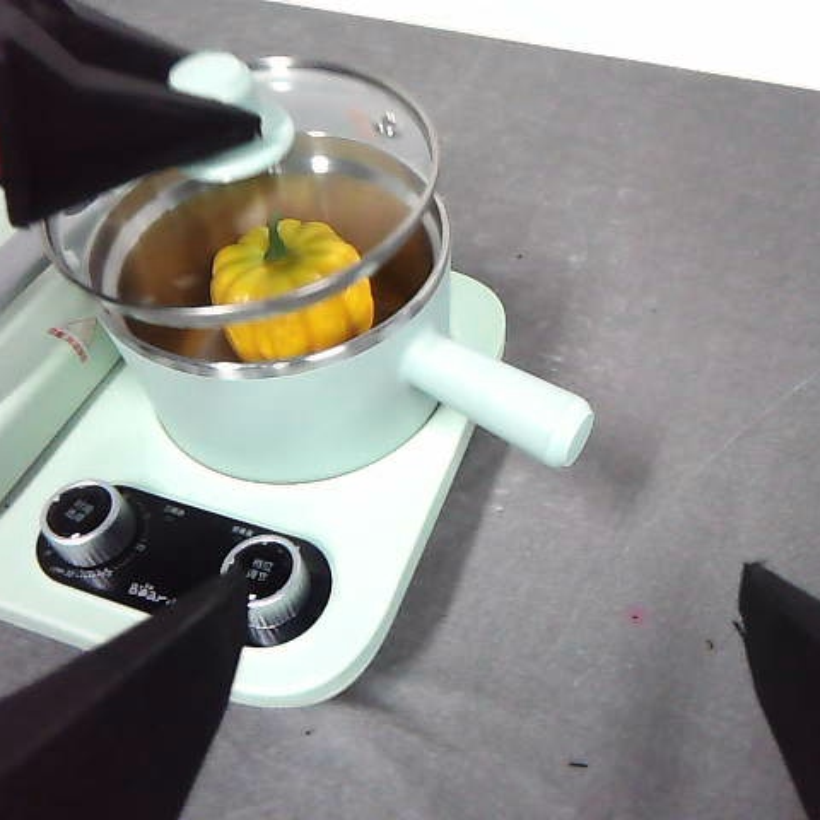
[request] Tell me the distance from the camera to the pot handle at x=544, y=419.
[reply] 12 in
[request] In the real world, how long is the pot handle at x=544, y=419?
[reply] 3 in
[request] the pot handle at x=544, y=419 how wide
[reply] 1 in
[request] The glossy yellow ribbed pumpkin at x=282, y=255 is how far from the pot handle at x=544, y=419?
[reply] 7 in
